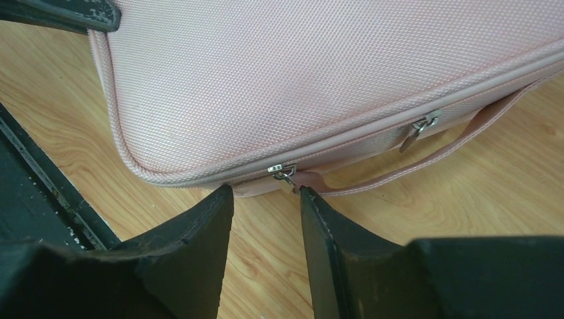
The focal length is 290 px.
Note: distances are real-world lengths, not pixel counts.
### How far is pixel [190, 86] from pixel [431, 109]? Round it.
About 11 centimetres.

### How far does the pink carry strap @ [432, 156] lie from the point of view of this shot? Round it.
About 19 centimetres.

### Compared with pixel [78, 228], is pixel [190, 86] closer to the camera?
Yes.

### distance the pink carry strap @ [432, 156] and the kit @ [319, 80]
Round it.
About 11 centimetres.

### Range to the kit @ [319, 80]? Round it.
About 12 centimetres.

### Give me the range from the camera to pixel [228, 121]. Round it.
About 13 centimetres.

### what is distance between pixel [277, 280] and pixel [346, 66]
Round it.
About 15 centimetres.

